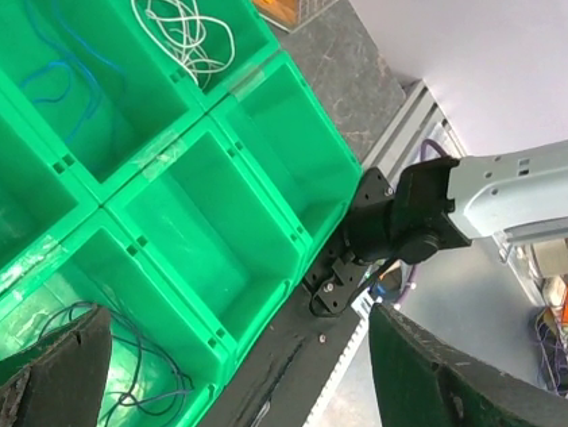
(1) depth of the point at (331, 126) relative to the point at (153, 160), how much more
[centimeters] Just the number.
Solution: 14.3
(2) Range to the point at (390, 320), in centimeters? Just the number.
Solution: 13.2
(3) Depth-wise, which is further back, the point at (441, 111) or the point at (225, 210)?
Solution: point at (441, 111)
(4) How far away does the point at (448, 265) sit from the point where this was shot, in centimeters? Just the number.
Solution: 74.4
(5) distance camera the point at (560, 64)
[centimeters] Just the number.
Solution: 70.1
(6) What's the distance between the point at (560, 64) and the point at (390, 320), in centimeters? Just the number.
Solution: 68.7
